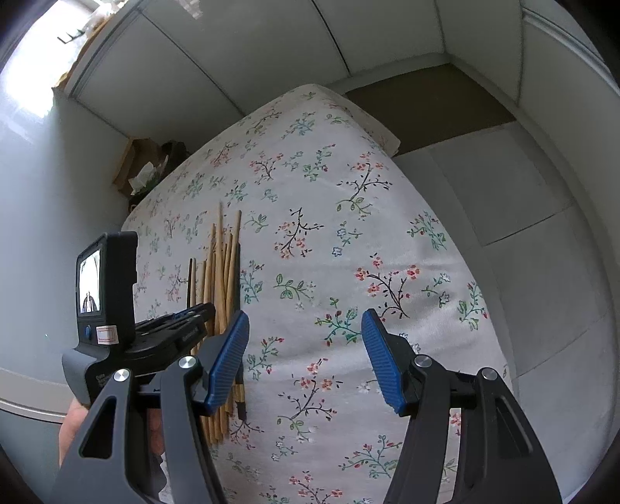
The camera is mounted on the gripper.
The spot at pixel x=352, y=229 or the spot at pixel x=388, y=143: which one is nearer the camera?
the spot at pixel x=352, y=229
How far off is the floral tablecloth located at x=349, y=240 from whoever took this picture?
Estimated at 221 mm.
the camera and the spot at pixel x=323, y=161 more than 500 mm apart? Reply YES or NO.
NO
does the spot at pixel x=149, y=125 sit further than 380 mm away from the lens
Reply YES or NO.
YES
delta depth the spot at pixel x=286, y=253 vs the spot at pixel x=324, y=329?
It's 41 mm deeper.
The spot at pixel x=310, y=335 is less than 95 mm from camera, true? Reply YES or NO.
NO
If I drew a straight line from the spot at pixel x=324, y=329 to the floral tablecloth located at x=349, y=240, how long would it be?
Straight line: 84 mm.
